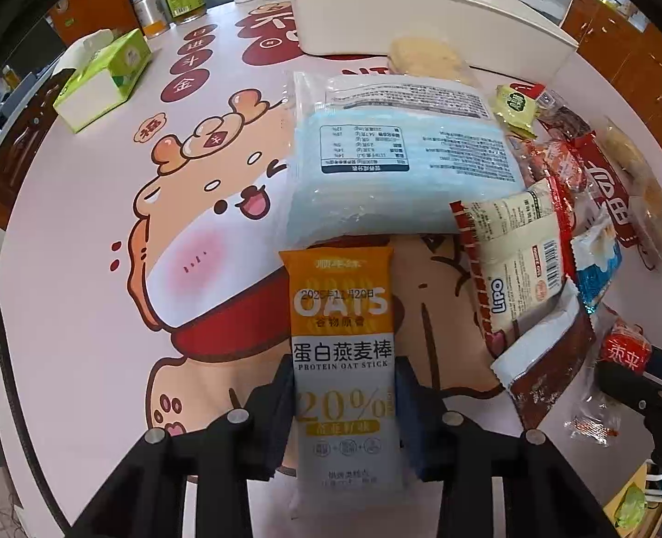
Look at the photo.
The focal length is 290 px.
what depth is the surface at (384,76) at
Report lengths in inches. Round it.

6 inches.

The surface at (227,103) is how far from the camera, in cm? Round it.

20 centimetres.

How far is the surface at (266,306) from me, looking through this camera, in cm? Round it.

14 centimetres.

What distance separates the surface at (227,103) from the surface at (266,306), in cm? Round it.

18 centimetres.

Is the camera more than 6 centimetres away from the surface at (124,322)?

Yes.

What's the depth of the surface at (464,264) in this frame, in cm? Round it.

14 centimetres.

